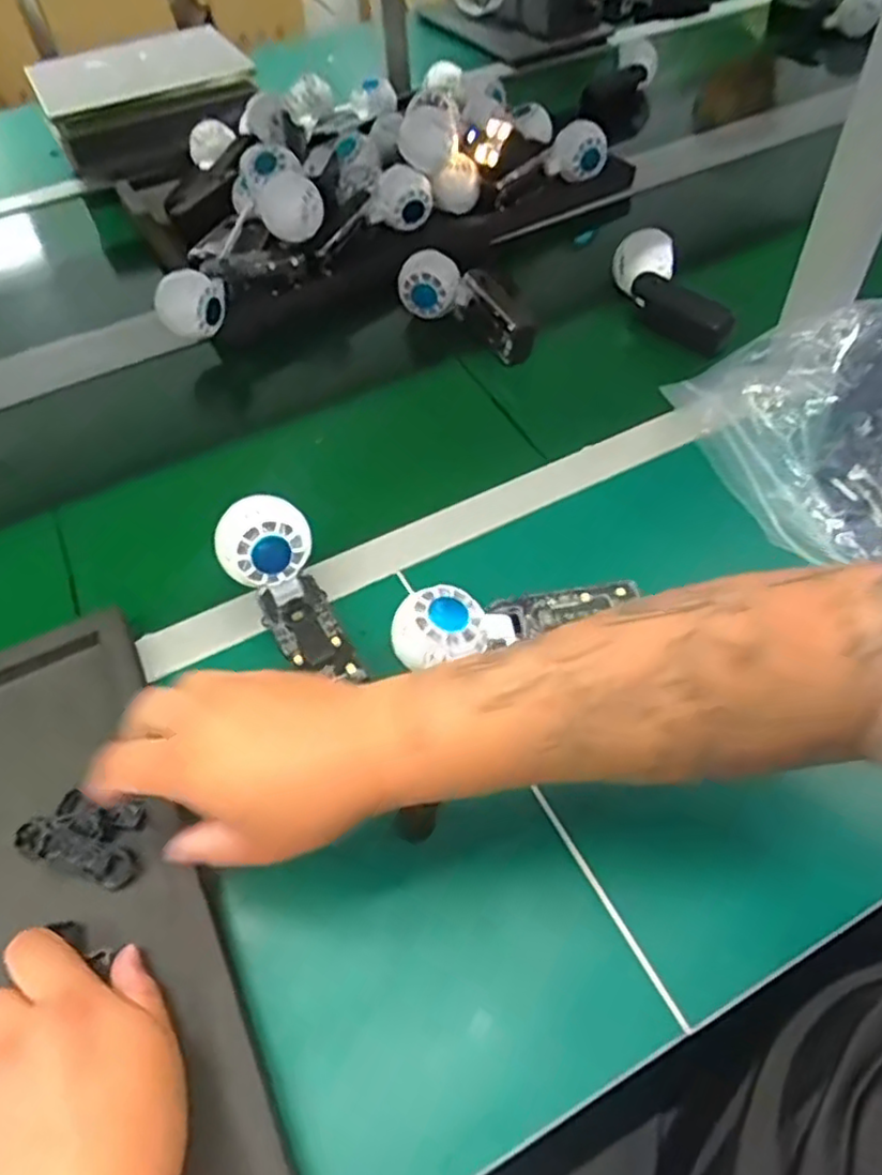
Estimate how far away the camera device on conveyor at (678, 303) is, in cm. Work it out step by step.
Edge pixels: (624, 238), (716, 354)
Actual span ≈ 14.7 cm
Apparent span = √((716 − 624)² + (354 − 238)²) = 148 px
Focal length ≈ 730 px
Depth = focal length × actual span ÷ apparent span = 730 × 14.7 ÷ 148 = 72.5 cm
